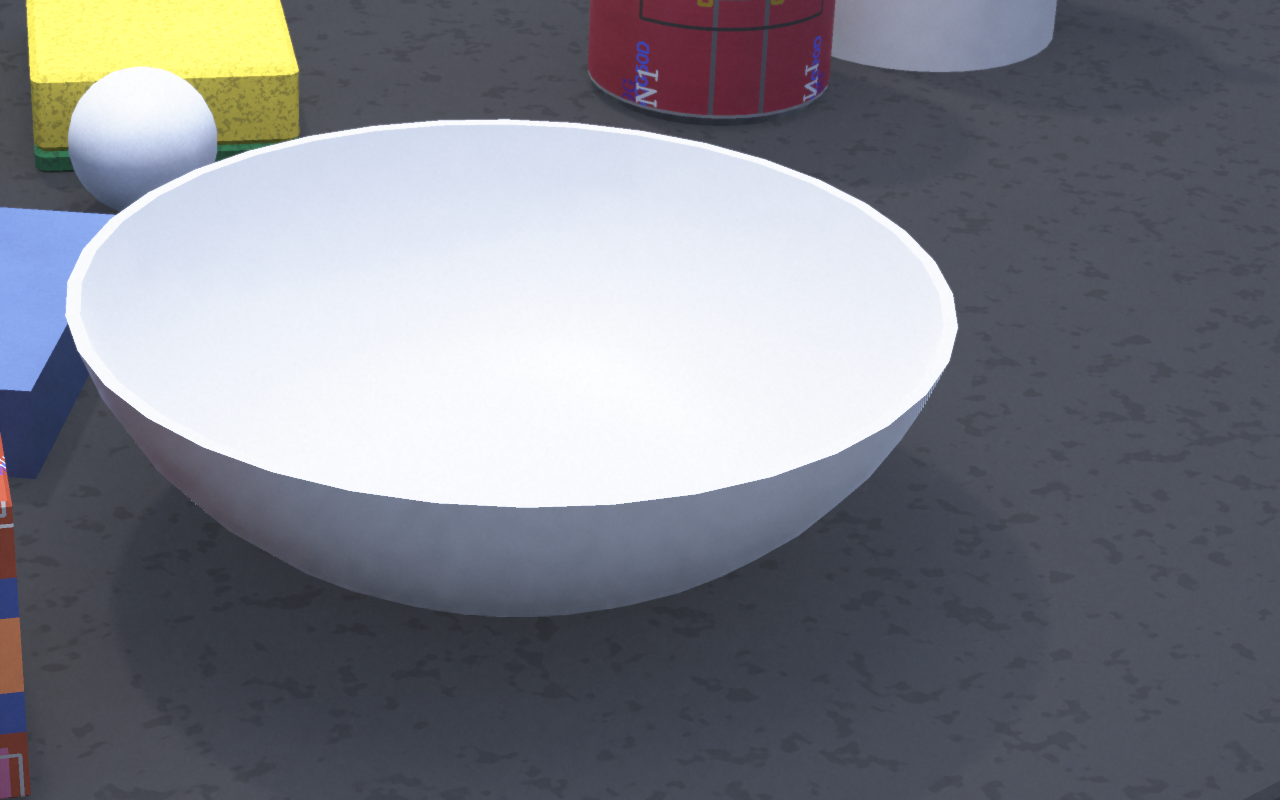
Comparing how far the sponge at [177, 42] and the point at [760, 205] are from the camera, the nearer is the point at [760, 205].
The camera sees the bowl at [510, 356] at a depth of 0.71 meters.
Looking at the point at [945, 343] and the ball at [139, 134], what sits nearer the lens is the point at [945, 343].
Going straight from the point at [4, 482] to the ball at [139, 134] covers 0.25 meters.
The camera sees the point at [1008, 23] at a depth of 0.92 meters.
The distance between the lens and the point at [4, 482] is 0.54 meters.
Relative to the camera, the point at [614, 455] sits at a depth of 0.68 meters.
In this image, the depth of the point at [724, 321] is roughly 0.70 meters.
